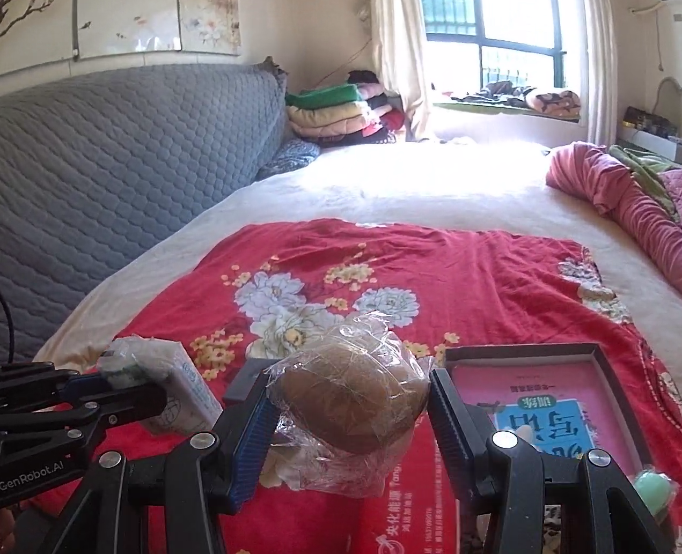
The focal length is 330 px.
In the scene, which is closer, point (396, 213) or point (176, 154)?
point (396, 213)

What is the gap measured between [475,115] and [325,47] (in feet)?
4.68

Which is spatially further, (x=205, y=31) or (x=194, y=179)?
(x=205, y=31)

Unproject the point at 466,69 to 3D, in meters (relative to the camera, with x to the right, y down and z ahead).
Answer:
(1.283, -2.214, 2.823)

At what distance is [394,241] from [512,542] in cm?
66.5

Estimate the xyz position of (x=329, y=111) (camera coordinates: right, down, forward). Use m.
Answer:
(-0.079, -0.990, 1.807)

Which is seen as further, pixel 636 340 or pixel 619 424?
pixel 636 340

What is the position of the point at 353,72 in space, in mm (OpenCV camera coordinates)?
(89, -1735, 2429)

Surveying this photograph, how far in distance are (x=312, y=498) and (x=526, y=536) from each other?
287 millimetres

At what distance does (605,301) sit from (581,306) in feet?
0.33

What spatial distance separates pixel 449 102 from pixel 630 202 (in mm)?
2287

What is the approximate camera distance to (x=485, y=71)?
9.156 ft

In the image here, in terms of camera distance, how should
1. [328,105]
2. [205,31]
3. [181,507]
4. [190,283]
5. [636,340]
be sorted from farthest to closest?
1. [328,105]
2. [205,31]
3. [190,283]
4. [636,340]
5. [181,507]

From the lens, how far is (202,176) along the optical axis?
110.4 cm

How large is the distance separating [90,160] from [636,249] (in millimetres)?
1433

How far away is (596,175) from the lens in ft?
2.49

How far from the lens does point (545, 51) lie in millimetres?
2420

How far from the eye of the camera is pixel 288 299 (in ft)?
1.89

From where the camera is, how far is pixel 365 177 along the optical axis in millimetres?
1188

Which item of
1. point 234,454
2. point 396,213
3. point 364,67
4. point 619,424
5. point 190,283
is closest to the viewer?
point 234,454

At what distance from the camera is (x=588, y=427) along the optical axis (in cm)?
26.8

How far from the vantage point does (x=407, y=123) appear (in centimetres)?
241.5

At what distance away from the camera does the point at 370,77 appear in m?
2.40
